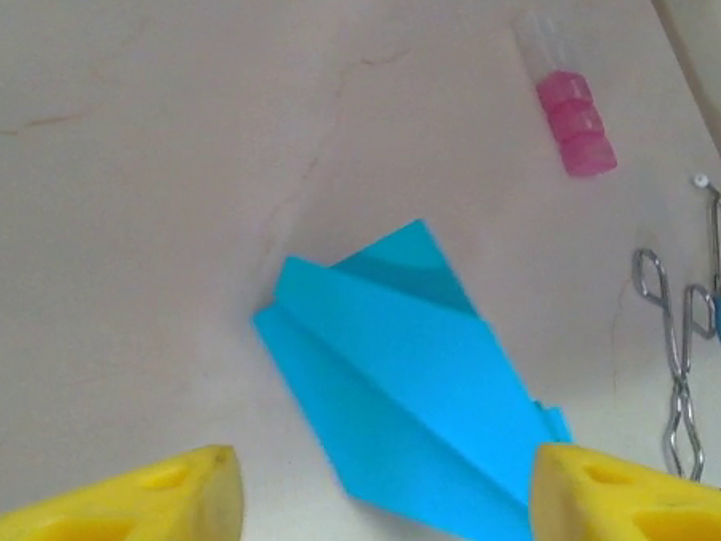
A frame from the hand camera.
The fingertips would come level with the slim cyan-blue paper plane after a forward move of 13.7 cm.
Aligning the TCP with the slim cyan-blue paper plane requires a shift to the right.
